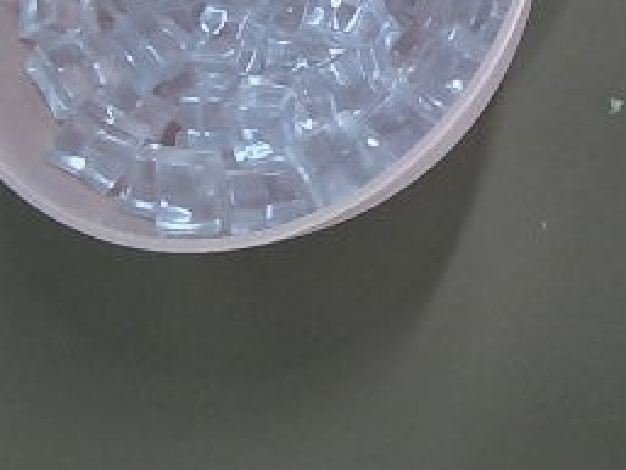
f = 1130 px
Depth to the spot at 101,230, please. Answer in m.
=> 0.333 metres
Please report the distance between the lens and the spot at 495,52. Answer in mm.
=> 300 millimetres
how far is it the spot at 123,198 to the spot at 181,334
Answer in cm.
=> 7.7 centimetres
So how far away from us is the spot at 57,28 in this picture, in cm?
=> 39.2 centimetres
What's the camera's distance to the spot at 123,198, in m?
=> 0.367 metres
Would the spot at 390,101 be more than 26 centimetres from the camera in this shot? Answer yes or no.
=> Yes
